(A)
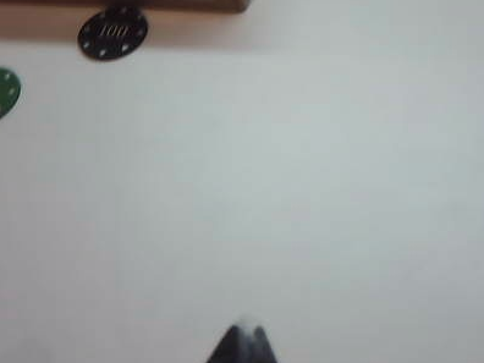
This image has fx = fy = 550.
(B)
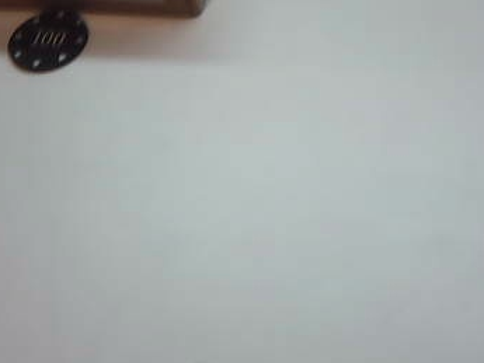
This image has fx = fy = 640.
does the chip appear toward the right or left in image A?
Left.
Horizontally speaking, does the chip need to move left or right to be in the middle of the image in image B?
Right.
